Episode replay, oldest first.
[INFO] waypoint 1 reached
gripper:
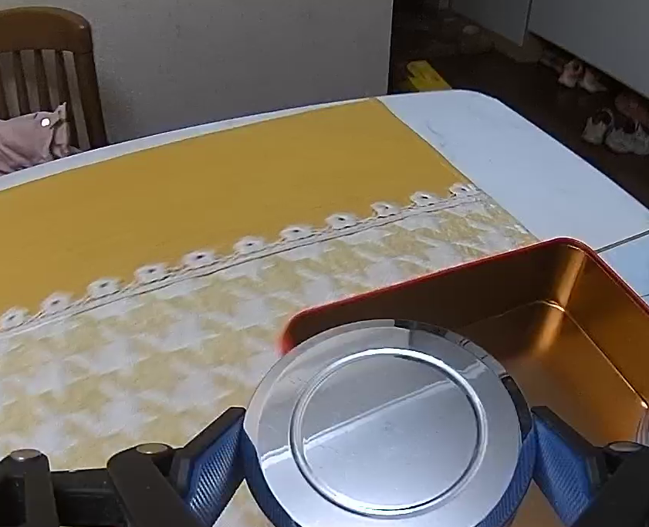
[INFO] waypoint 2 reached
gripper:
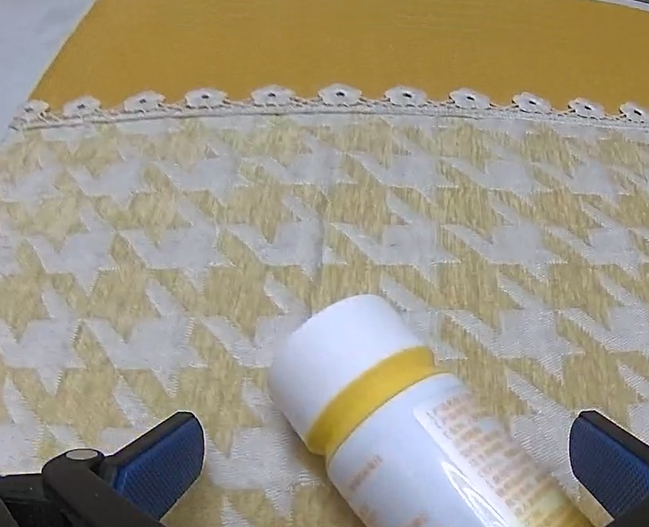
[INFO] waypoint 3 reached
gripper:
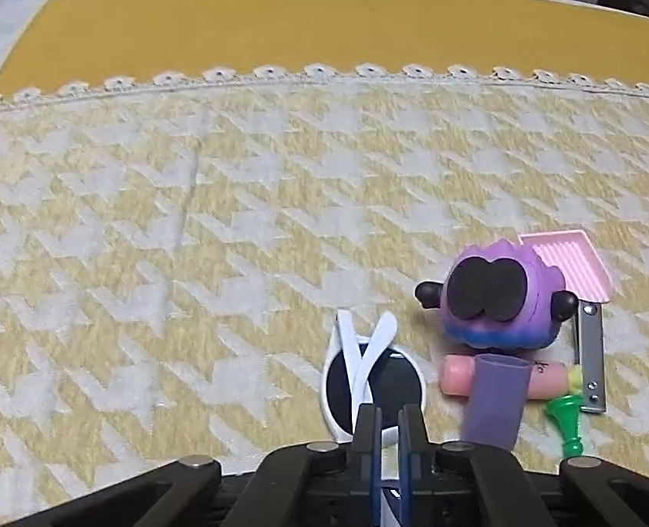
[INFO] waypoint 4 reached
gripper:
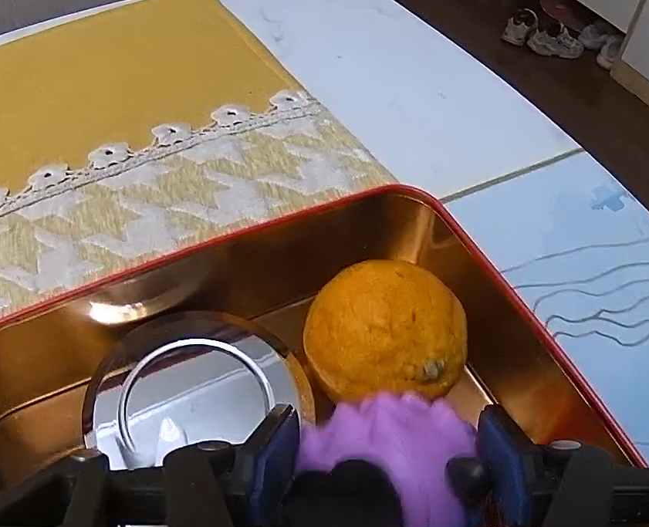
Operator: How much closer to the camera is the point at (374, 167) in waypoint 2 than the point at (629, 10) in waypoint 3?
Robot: 2.13 m.
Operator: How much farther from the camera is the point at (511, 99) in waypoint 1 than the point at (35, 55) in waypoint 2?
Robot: 1.91 m.
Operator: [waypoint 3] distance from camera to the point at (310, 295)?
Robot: 0.26 m.
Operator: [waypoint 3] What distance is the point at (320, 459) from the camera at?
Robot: 0.10 m.
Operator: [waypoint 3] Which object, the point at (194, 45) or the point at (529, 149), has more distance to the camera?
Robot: The point at (194, 45).
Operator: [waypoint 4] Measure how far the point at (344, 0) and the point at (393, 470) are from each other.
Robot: 0.39 m.
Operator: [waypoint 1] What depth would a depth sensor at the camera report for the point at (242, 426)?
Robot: 0.14 m.
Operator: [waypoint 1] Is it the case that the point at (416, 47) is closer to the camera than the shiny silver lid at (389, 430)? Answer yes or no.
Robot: No.
